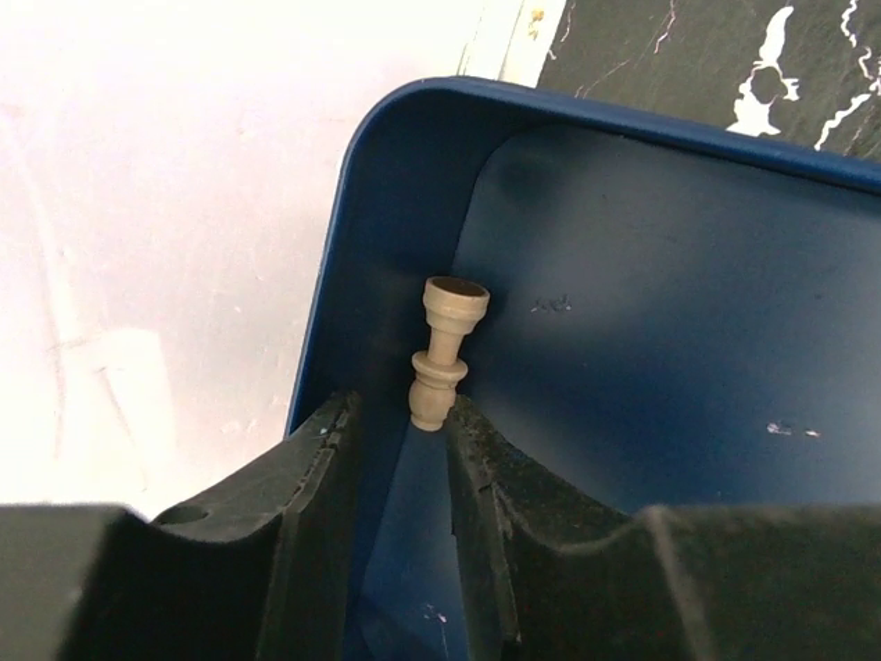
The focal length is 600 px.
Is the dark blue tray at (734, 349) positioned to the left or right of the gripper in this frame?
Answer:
right
